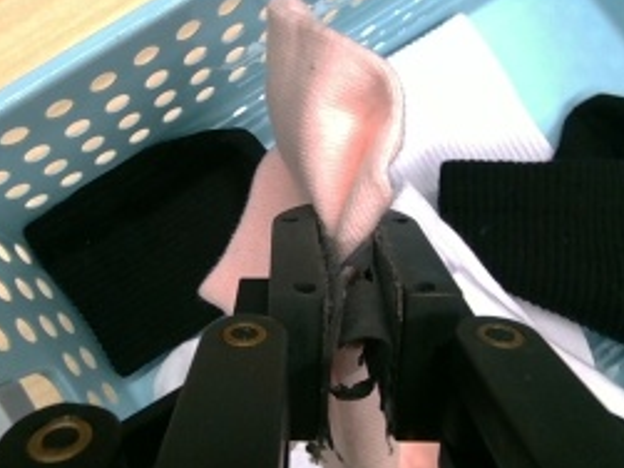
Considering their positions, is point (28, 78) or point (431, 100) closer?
point (28, 78)

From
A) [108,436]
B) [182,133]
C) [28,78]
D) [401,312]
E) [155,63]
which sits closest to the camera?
[108,436]

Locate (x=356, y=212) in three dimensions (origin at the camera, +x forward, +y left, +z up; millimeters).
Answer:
(105, -9, 4)

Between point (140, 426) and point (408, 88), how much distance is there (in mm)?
194

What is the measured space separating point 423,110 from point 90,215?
0.469 feet

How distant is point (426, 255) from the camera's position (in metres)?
0.093

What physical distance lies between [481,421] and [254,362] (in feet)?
0.092

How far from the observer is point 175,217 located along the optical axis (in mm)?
215

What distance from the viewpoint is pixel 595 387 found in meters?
0.185

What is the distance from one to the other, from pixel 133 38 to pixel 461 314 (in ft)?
0.395

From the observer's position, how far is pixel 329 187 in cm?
11.0

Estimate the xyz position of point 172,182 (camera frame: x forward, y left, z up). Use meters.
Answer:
(0.216, 0.056, 0.021)

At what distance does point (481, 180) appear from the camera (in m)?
0.199

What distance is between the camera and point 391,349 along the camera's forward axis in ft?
0.271

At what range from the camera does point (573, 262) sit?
0.634ft

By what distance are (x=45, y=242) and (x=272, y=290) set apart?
15.5cm

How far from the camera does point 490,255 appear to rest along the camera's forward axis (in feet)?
0.643

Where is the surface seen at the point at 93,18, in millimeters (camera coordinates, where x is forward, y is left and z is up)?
(231, 96, 94)

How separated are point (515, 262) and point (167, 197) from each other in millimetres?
135

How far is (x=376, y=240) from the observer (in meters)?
0.103

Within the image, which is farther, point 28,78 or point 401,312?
point 28,78

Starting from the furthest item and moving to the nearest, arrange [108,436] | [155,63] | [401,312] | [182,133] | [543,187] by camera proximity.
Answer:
[182,133] → [543,187] → [155,63] → [401,312] → [108,436]
